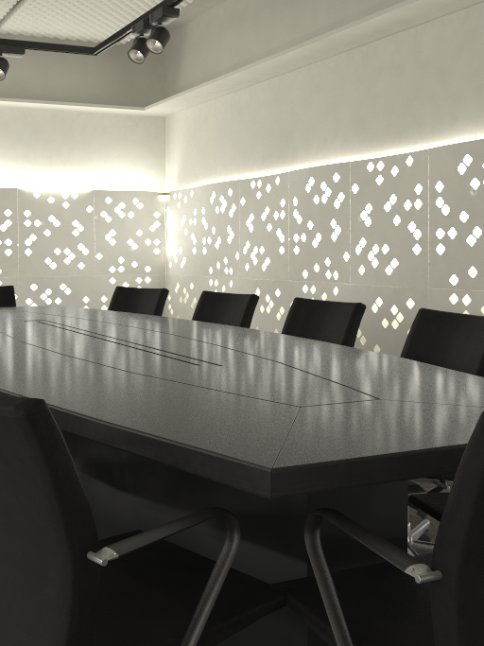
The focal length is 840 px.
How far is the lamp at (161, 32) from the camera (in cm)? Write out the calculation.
Endpoints: (169, 6), (150, 51)
Real size ≈ 23.2 cm
Size in pixels = √((169 - 150)² + (51 - 6)²) = 49 px
Depth = focal length · real size / size in pixels = 840 · 23.2 / 49 = 397.7 cm
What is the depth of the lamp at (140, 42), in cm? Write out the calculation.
Endpoints: (144, 15), (137, 63)
Real size ≈ 23.9 cm
Size in pixels = √((144 - 137)² + (63 - 15)²) = 49 px
Depth = focal length · real size / size in pixels = 840 · 23.9 / 49 = 409.7 cm
